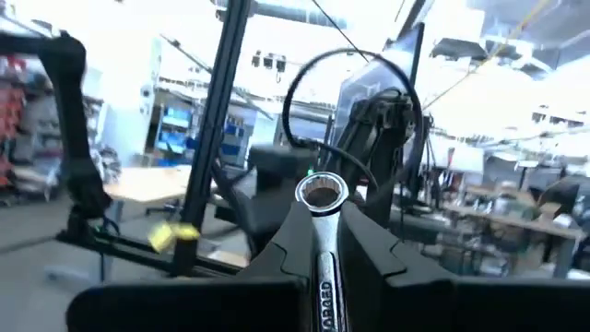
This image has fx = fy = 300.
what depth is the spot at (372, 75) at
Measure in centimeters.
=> 106.8 cm
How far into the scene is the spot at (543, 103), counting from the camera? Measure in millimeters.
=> 3643 mm
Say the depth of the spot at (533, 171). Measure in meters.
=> 3.680 m
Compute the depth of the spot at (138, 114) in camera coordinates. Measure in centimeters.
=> 371.9 cm
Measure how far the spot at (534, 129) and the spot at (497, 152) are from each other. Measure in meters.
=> 0.511 m
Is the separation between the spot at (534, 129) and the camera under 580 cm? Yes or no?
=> yes
